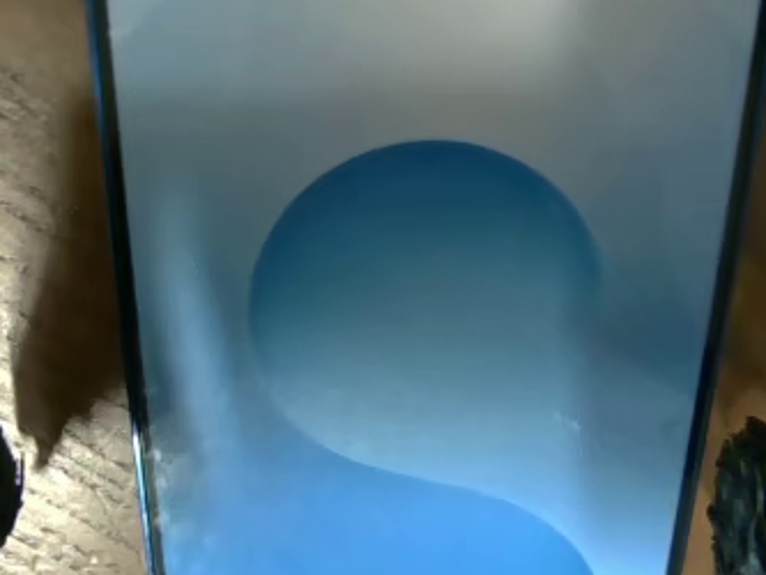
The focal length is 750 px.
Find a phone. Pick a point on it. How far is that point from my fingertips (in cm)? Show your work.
Where the fingertips would meet: at (354, 479), depth ≈ 9.5 cm
Phone: at (435, 65), depth ≈ 8.3 cm
Forward = object depth - fingertip depth = 8.3 - 9.5 = -1.2 cm
Right of the fingertips ≈ 0.9 cm
Down from the fingertips ≈ -5.0 cm
Straight-line distance = √(forward² + right² + down²) = √((-1.2)² + 0.9² + (-5.0)²) = 5.2 cm
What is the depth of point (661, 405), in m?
0.097
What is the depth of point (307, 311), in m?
0.092
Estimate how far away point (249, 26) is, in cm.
8.2
